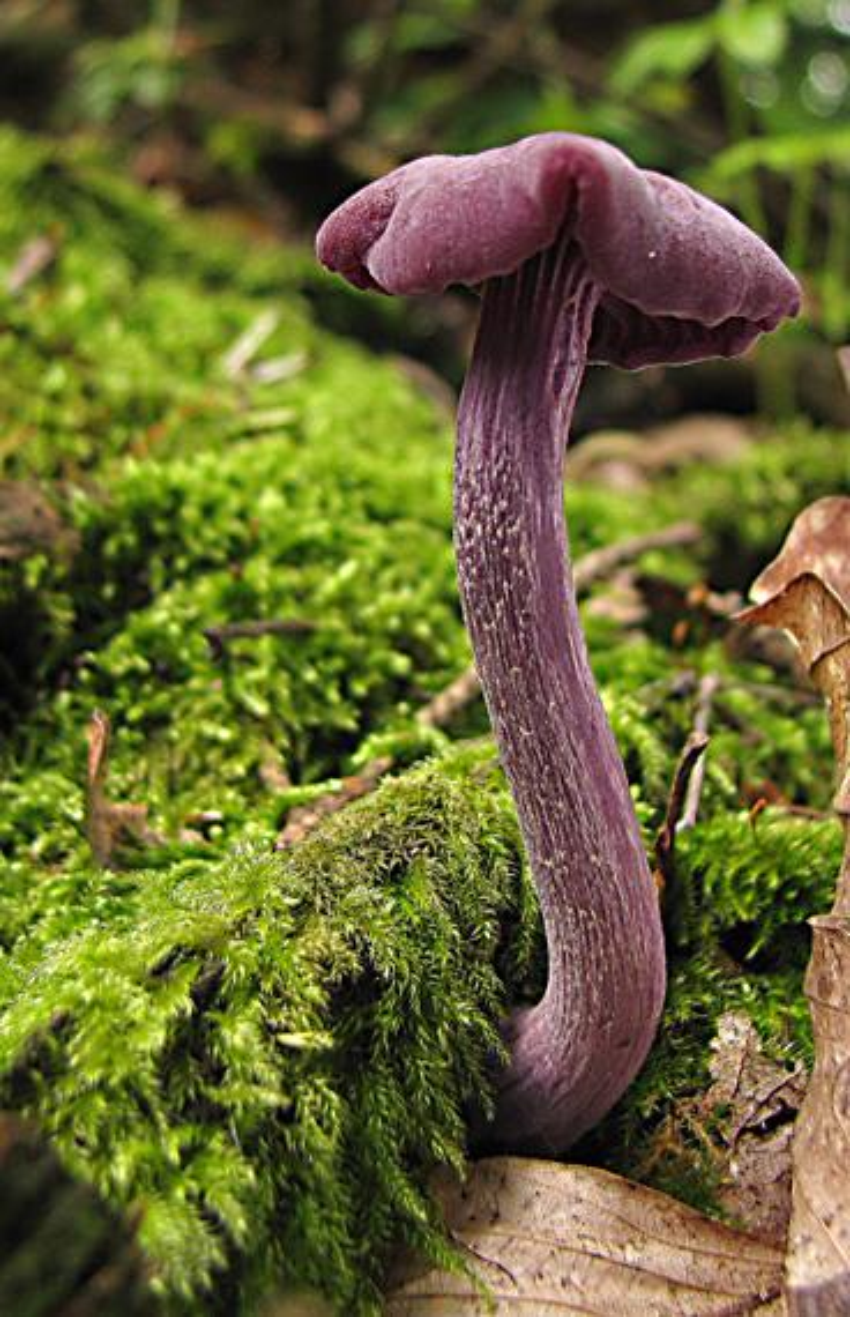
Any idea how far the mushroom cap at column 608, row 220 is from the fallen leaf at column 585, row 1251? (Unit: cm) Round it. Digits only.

7

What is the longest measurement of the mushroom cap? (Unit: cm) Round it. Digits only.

3

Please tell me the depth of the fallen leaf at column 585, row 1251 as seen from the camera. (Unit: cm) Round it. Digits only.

9

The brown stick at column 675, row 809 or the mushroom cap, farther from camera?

brown stick

